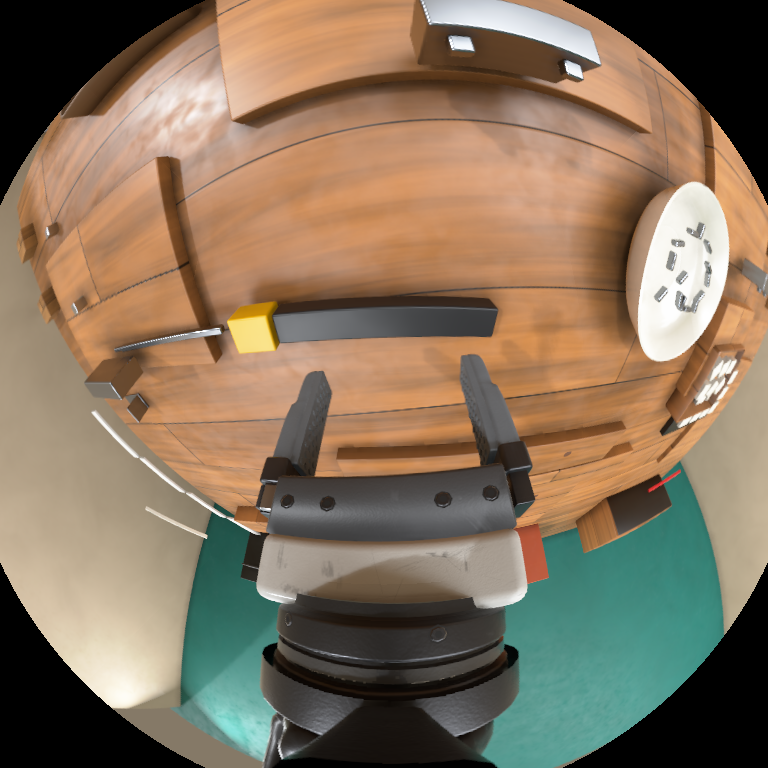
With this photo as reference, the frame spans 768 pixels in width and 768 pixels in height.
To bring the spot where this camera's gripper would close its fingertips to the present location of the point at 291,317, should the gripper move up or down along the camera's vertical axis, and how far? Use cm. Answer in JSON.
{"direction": "up", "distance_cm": 4.6}

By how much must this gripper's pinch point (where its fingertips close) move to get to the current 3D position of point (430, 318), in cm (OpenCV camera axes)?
(3.1, -4.5, 5.8)

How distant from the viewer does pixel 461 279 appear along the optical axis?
0.622 ft

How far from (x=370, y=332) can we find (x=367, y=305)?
0.072 feet

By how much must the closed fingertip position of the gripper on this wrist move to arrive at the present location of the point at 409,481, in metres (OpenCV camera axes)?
(0.003, 0.032, -0.064)

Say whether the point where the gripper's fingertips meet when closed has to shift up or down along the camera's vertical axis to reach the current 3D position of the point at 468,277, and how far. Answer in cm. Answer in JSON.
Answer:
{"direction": "up", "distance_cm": 8.2}

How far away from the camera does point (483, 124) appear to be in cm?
10.1

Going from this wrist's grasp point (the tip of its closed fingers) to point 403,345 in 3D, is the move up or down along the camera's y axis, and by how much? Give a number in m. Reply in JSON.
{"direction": "up", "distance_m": 0.031}

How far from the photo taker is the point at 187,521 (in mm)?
1137

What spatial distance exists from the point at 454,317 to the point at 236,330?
175mm

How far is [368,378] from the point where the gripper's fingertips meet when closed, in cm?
13.6

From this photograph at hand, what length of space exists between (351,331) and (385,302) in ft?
0.114

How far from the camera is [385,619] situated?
34 millimetres

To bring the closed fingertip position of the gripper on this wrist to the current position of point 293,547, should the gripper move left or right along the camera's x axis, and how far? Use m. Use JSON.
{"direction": "left", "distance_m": 0.028}

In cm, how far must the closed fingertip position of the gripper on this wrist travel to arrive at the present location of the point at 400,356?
11.7

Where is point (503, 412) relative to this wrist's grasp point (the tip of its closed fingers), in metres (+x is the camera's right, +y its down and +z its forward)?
(0.041, 0.016, -0.041)

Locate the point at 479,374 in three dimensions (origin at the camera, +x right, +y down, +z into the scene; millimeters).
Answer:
(42, -4, 107)

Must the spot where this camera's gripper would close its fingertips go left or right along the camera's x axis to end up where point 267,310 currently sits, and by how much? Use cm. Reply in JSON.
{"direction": "left", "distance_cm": 9.6}

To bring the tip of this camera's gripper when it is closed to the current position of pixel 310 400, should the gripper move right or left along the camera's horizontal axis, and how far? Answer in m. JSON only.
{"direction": "left", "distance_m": 0.038}

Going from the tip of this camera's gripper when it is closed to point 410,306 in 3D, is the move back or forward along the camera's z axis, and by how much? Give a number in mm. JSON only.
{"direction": "forward", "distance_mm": 52}
